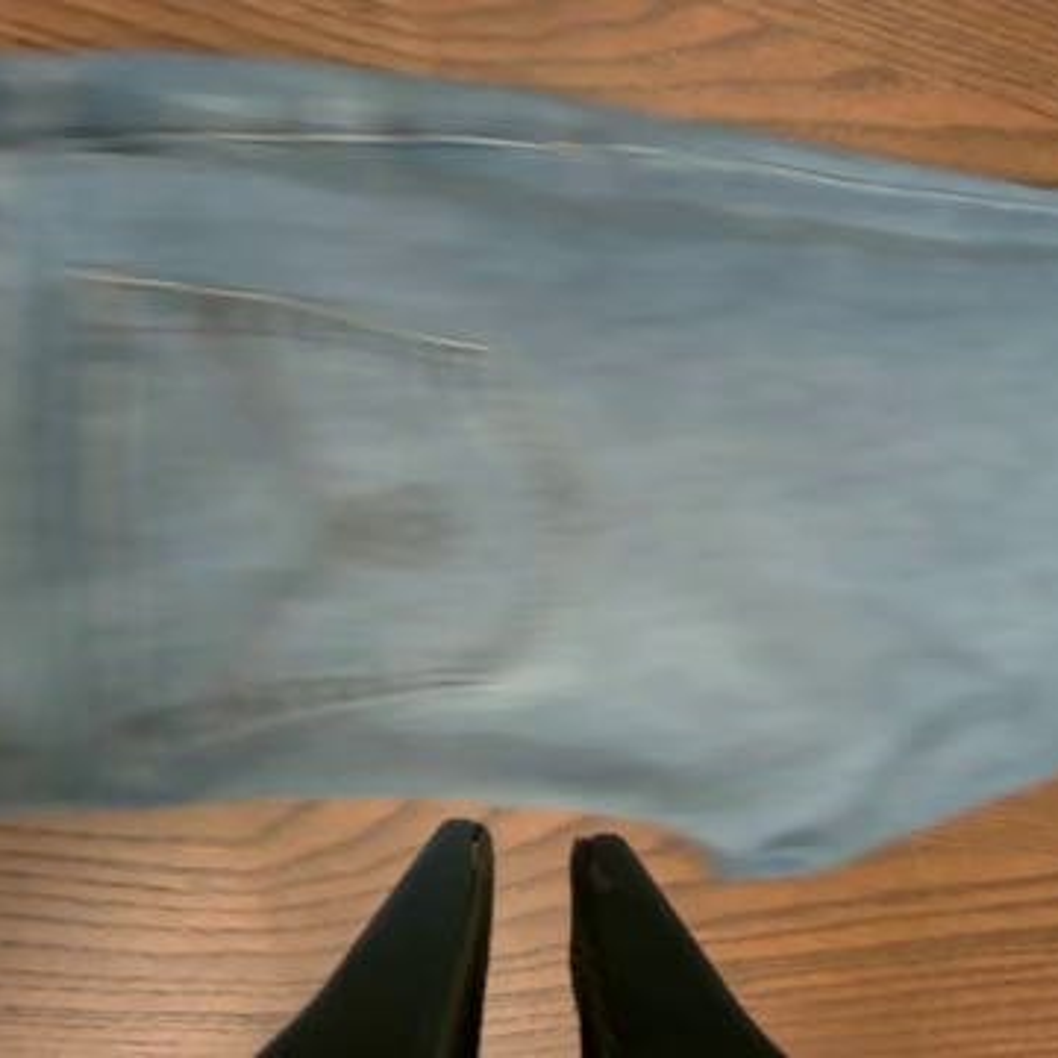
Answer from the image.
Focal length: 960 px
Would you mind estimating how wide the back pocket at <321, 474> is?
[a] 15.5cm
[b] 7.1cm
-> a
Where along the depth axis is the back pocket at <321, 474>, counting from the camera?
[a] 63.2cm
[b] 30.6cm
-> b
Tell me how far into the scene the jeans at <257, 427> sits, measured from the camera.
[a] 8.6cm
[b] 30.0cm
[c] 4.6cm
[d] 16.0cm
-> b
